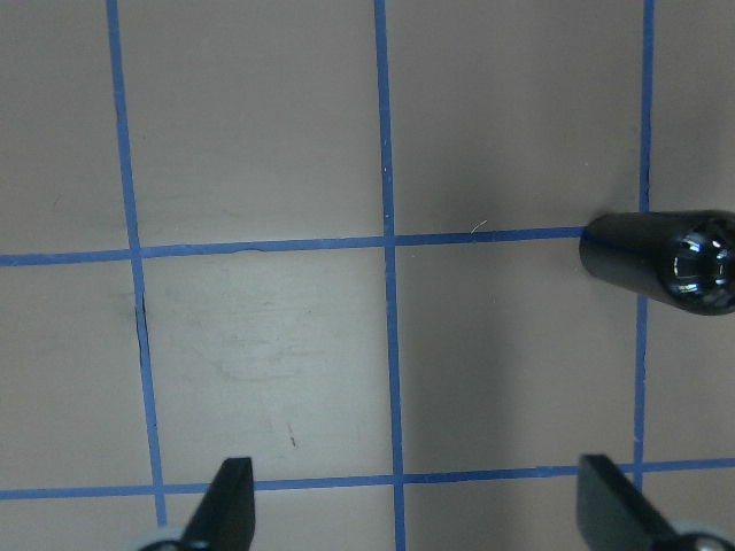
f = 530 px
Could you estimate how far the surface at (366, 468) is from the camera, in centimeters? 53.0 centimeters
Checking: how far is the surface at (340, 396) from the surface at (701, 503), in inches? 15.0 inches
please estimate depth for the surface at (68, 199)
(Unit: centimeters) 49.6 centimeters
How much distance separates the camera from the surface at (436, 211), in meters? 0.499 meters
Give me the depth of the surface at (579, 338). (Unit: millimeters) 514 millimeters
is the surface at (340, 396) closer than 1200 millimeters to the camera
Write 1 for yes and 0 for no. 1
